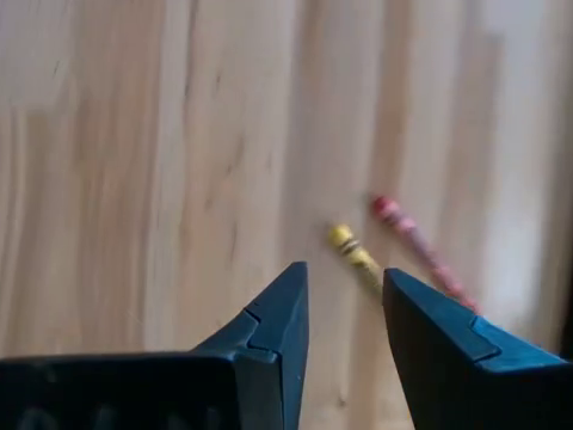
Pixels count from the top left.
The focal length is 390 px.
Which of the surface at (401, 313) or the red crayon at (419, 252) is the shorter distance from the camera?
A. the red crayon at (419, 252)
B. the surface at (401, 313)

B. the surface at (401, 313)

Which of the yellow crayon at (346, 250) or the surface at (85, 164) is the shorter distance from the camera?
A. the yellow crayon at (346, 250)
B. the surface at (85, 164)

B. the surface at (85, 164)

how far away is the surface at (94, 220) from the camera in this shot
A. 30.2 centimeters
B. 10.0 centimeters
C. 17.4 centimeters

C. 17.4 centimeters

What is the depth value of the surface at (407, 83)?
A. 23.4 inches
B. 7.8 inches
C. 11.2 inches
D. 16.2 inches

B. 7.8 inches

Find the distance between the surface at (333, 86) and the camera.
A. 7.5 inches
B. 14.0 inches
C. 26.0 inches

A. 7.5 inches

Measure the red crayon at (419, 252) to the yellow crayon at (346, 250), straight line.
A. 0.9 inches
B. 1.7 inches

B. 1.7 inches

